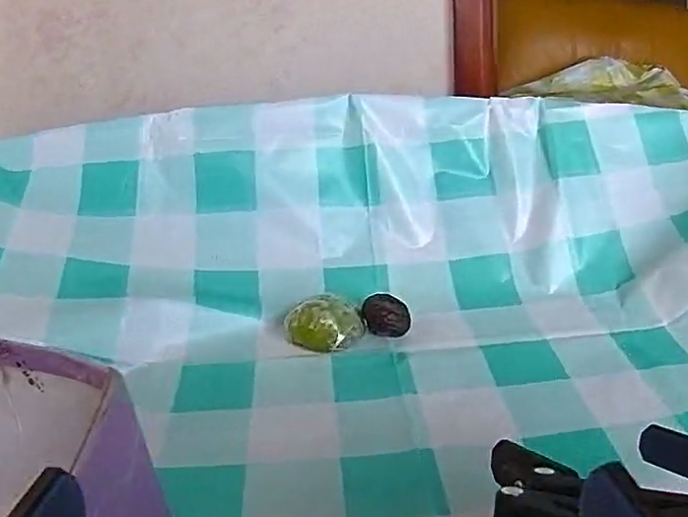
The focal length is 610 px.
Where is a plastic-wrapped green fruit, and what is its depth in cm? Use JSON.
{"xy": [323, 324], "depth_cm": 46.3}
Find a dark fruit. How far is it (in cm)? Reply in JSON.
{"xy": [383, 315], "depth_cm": 47.1}
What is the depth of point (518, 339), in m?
0.468
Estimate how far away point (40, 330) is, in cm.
41.0
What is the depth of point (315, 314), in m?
0.465
